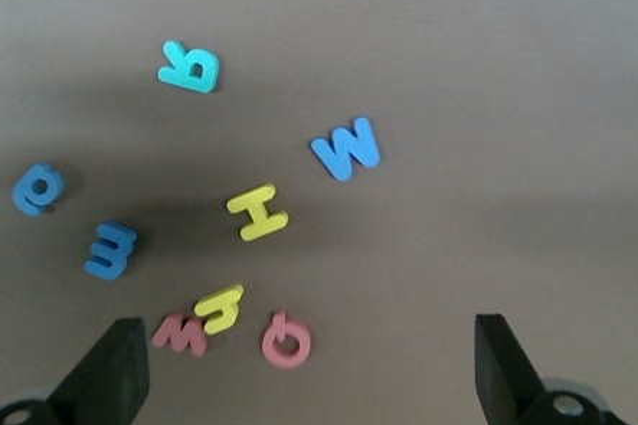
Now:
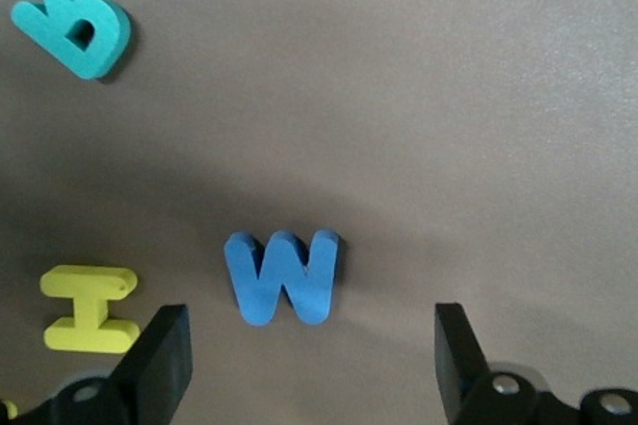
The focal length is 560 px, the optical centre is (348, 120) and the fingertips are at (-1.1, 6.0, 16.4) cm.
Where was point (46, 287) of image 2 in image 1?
[231, 208]
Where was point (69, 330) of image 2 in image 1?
[252, 226]
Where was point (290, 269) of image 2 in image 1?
[349, 142]
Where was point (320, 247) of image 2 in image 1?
[360, 124]
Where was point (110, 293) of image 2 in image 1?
[263, 197]
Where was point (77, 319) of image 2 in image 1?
[253, 218]
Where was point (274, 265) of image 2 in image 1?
[341, 145]
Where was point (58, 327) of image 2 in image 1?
[246, 227]
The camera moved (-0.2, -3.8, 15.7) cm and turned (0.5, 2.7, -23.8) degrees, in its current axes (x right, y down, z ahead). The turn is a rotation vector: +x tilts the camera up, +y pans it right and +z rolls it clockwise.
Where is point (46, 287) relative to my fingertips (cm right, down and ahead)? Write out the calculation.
Match in image 1: (231, 208)
Lens distortion: small
With the camera's turn undone = (231, 208) rotated by (-0.5, -2.7, 23.8) degrees = (177, 153)
Parallax in y = 153 − 287 = -134 px
Pixels from centre = 153 − 120 = 33 px
Depth = (focal length × move down − pixels from centre × move ahead) ÷ parallax = (560 × (-3.8) − 33 × 15.7) ÷ (-134) = (-2128 − 518.1) ÷ (-134) = -2646.1 ÷ (-134) = 19.7 cm
Right of the camera ≈ -10.7 cm
Down from the camera ≈ 6.0 cm
Offset = (right, down, depth) − fingertips = (-10.7, 6.0, 19.7) − (-1.1, 6.0, 16.4) = (-9.6, 0.0, 3.3) cm
Would closing now pinch that exact spot? no
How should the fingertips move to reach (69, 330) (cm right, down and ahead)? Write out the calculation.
Match in image 1: (252, 226)
Lens distortion: small
With the camera's turn undone = (252, 226) rotated by (-0.5, -2.7, 23.8) degrees = (189, 178)
Parallax in y = 178 − 330 = -152 px
Pixels from centre = 178 − 120 = 58 px
Depth = (focal length × move down − pixels from centre × move ahead) ÷ parallax = (560 × (-3.8) − 58 × 15.7) ÷ (-152) = (-2128 − 910.6) ÷ (-152) = -3038.6 ÷ (-152) = 20.0 cm
Right of the camera ≈ -10.1 cm
Down from the camera ≈ 7.6 cm
Offset = (right, down, depth) − fingertips = (-10.1, 7.6, 20.0) − (-1.1, 6.0, 16.4) = (-9.0, 1.6, 3.6) cm
Would closing now pinch that exact spot? no
